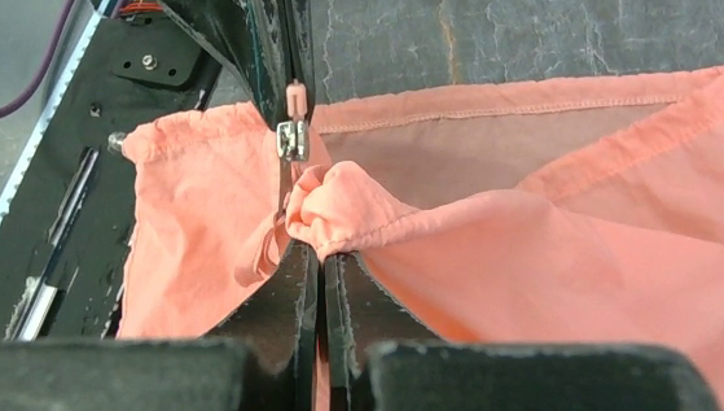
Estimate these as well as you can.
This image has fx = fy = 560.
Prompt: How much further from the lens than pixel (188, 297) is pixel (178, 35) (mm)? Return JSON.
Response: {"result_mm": 74}

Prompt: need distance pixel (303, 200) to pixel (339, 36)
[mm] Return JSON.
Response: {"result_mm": 272}

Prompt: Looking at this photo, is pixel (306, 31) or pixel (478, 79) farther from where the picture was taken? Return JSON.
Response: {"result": "pixel (478, 79)"}

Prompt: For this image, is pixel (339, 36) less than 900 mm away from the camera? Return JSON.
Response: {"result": true}

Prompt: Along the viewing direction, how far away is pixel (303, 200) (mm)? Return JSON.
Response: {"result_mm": 144}

